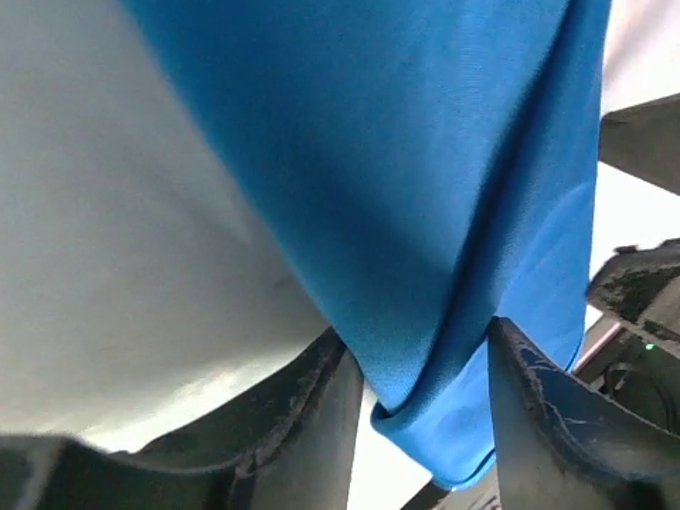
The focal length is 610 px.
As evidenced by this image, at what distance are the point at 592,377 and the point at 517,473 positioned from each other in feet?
0.981

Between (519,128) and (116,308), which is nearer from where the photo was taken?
(116,308)

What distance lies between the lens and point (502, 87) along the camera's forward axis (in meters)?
0.120

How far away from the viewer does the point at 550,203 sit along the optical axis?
0.142m

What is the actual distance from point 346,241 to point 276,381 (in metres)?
0.030

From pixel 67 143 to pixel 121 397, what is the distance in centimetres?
5.0

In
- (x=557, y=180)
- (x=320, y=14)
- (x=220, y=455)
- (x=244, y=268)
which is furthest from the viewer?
(x=557, y=180)

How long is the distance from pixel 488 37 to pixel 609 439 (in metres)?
0.076

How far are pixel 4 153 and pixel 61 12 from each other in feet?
0.060

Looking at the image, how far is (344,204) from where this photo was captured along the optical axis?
0.112 meters

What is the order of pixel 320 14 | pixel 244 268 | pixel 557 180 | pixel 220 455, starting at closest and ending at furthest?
1. pixel 220 455
2. pixel 320 14
3. pixel 244 268
4. pixel 557 180

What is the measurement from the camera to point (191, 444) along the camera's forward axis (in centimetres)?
7.6

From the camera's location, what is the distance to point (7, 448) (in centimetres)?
3.7

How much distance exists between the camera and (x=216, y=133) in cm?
9.2

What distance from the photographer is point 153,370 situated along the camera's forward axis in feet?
0.379

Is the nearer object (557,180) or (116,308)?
(116,308)

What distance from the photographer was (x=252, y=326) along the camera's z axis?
127 mm

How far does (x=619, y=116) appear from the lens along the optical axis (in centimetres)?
17.2

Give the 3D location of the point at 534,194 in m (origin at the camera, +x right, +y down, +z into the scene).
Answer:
(0.045, -0.014, 0.135)

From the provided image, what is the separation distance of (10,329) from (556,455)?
0.249 ft

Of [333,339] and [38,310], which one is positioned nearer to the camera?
[38,310]

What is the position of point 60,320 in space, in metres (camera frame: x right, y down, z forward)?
(-0.041, 0.010, 0.097)

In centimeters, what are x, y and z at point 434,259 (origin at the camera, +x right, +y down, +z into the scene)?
(2.1, 0.1, 13.1)
